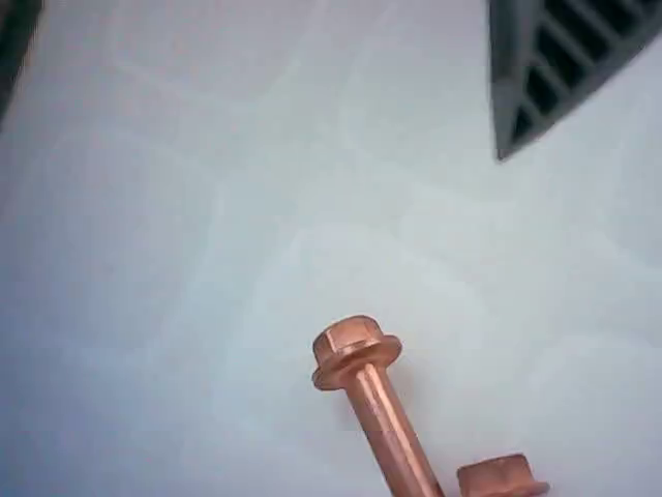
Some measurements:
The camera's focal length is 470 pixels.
| depth reading for pixel [47, 104] | 22.1 centimetres |
| straight-line distance pixel [47, 104] to pixel [339, 90] | 13.9 centimetres |
| real distance pixel [408, 81] to pixel [119, 171] | 14.8 centimetres |
| straight-line distance pixel [26, 92] to pixel [3, 125] | 2.0 centimetres |
| pixel [408, 81] z-depth | 22.8 centimetres |
